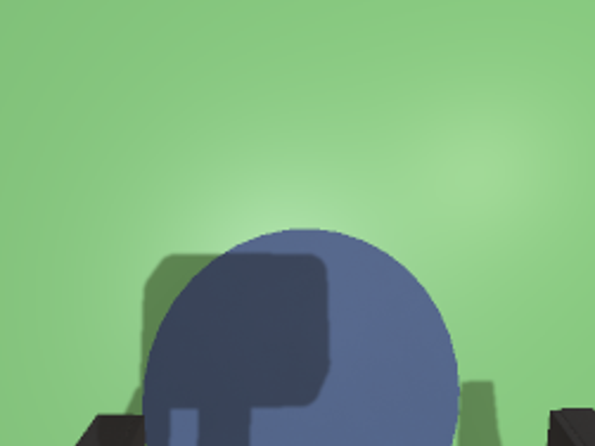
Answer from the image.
- Using depth, how far is the spot at (207, 373) from the coaster @ (299, 399), in m? Digits only.
= 0.030
- I'd like the distance from the camera to the coaster @ (299, 399). Give it in m. Digits only.
= 0.178
- distance camera the spot at (442, 278)
Give it in m. Digits only.
= 0.189
- Could you estimate how far the spot at (207, 373) is from the camera, in m? Digits only.
= 0.178
- From the camera, how far is the spot at (508, 124), in m? Digits only.
= 0.198
- Give the depth of the spot at (589, 55) relative to the camera. Give it in m. Digits only.
= 0.203
